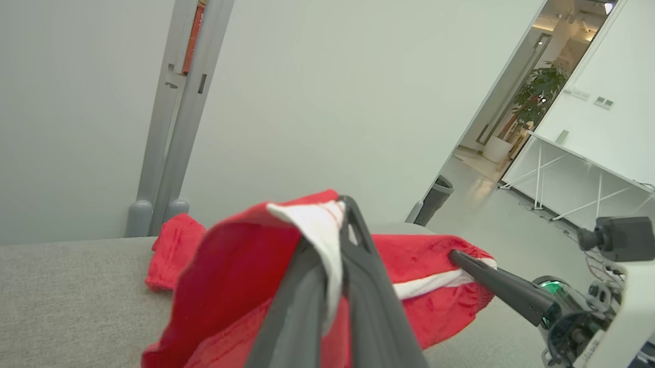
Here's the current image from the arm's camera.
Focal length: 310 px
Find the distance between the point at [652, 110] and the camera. 297.3cm
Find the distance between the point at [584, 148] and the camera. 340.6cm
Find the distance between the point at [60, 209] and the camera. 50.8cm
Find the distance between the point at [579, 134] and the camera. 344.5cm
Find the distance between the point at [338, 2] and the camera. 60.1cm
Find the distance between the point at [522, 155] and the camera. 389.7cm
